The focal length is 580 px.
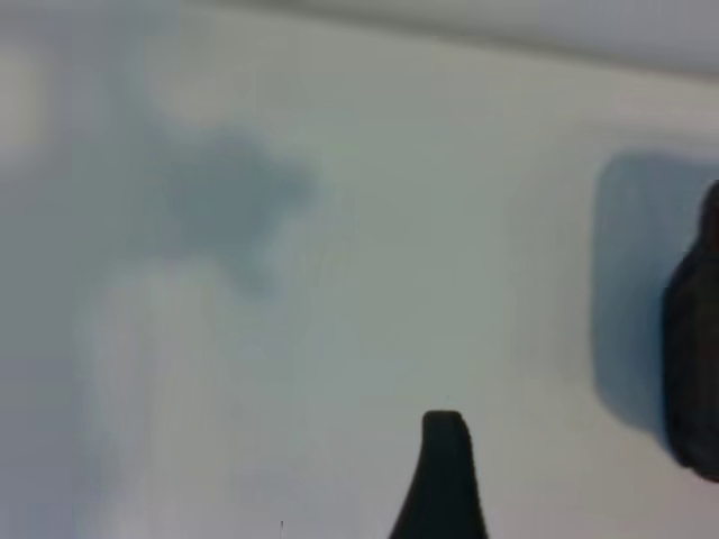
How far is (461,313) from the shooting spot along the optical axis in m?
0.415

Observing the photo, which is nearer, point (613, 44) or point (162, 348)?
point (162, 348)

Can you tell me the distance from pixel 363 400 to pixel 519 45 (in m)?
0.335

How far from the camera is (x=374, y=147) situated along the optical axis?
0.437 metres

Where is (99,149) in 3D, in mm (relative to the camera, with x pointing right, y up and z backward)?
(-180, 71, -394)

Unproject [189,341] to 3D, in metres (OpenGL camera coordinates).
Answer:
(-0.114, -0.056, -0.376)

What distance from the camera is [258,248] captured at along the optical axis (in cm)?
39.7

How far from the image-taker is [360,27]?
463mm

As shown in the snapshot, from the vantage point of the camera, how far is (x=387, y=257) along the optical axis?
16.25 inches

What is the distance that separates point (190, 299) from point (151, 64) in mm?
175

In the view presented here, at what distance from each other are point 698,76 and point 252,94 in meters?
0.394

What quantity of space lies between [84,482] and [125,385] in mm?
59

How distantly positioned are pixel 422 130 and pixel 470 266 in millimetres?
112

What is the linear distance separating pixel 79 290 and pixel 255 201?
12.5cm

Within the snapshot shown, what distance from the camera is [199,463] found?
0.364 meters

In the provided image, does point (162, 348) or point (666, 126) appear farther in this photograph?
point (666, 126)

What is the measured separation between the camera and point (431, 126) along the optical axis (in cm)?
45.2

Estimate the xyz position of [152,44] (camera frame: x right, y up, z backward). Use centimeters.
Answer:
(-15.7, 15.4, -42.7)

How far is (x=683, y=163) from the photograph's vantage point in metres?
0.495

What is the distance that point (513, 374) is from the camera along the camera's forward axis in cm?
41.5
